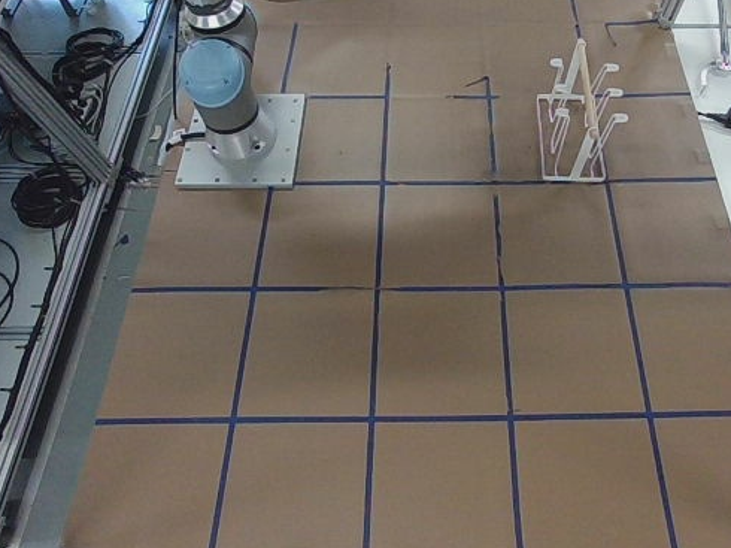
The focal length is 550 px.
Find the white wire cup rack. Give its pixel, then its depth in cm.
(576, 124), 123.7 cm
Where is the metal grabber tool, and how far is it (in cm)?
(725, 63), 143.2 cm
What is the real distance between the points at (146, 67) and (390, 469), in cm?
201.3
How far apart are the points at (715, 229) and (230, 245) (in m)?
0.982
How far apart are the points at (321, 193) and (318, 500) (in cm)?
58.1
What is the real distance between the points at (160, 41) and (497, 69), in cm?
167.7
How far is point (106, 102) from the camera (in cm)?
213.1
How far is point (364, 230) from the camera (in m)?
1.123
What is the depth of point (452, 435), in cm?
93.2
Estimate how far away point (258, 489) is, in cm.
89.3
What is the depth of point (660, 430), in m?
0.929
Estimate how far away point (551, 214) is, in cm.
114.1
